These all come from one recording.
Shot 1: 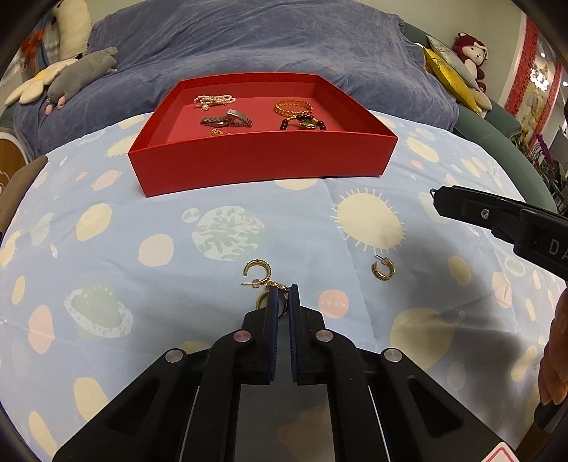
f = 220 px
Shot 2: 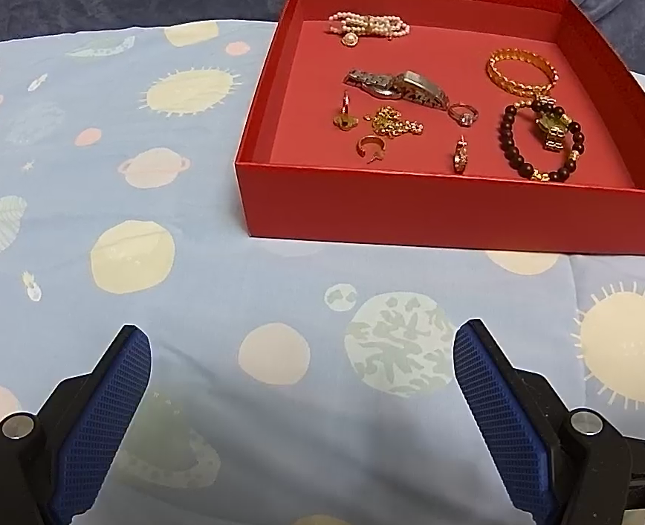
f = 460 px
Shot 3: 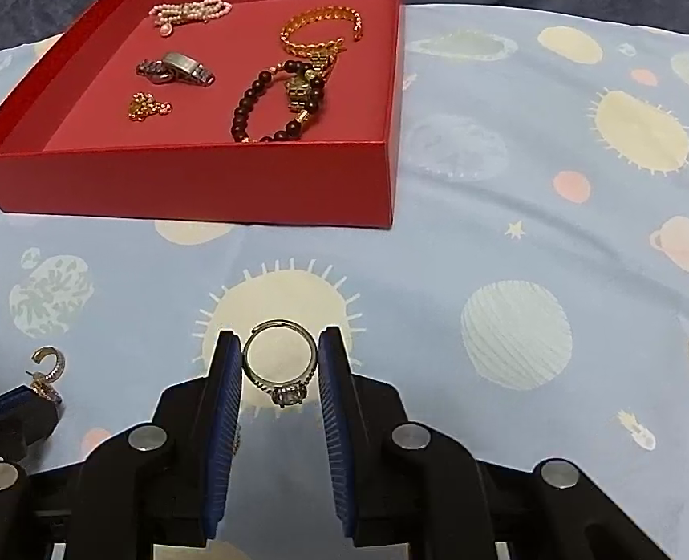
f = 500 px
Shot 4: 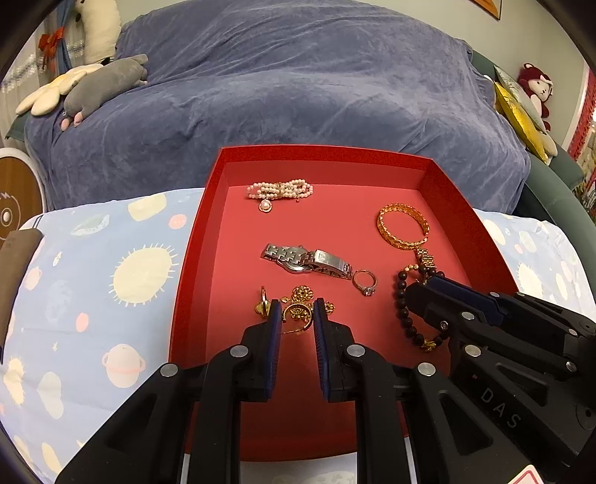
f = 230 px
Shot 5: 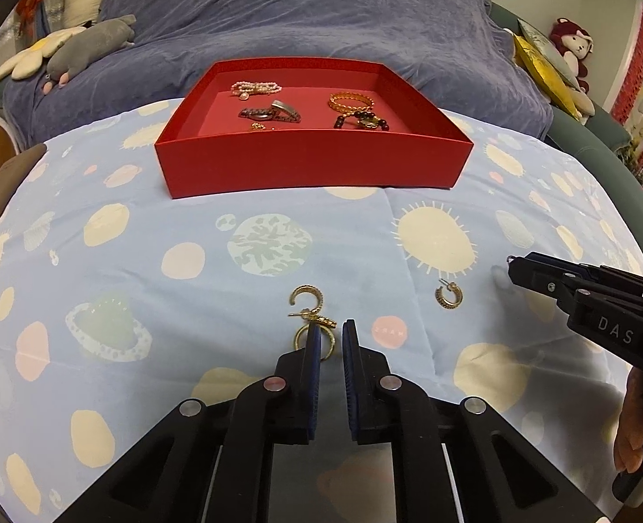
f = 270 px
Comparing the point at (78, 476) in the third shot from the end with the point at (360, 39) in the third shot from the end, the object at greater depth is the point at (360, 39) in the third shot from the end.
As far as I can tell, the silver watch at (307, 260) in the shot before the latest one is 174 mm from the camera.
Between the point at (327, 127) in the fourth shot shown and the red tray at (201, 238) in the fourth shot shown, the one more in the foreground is the red tray at (201, 238) in the fourth shot shown.
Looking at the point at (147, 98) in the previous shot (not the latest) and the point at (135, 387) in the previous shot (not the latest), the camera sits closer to the point at (135, 387) in the previous shot (not the latest).
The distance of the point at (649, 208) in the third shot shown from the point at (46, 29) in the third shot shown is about 1073 mm.
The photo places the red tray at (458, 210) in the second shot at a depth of 201 mm.
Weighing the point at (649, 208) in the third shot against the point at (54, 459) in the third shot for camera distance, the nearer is the point at (54, 459) in the third shot.
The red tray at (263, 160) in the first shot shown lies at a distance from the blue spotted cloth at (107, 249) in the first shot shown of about 151 mm.
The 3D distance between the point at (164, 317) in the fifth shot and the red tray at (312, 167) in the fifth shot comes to 139 mm.
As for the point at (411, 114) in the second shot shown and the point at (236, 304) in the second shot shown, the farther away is the point at (411, 114) in the second shot shown.
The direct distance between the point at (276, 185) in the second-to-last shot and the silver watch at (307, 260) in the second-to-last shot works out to 90 mm.
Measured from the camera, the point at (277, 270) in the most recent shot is 158 mm away.
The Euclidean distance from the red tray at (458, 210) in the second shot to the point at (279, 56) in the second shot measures 152 mm.
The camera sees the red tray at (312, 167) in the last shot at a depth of 189 mm.
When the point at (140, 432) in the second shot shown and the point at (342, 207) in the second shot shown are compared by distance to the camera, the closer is the point at (140, 432) in the second shot shown.
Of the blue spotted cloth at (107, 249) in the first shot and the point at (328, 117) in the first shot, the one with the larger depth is the point at (328, 117) in the first shot.
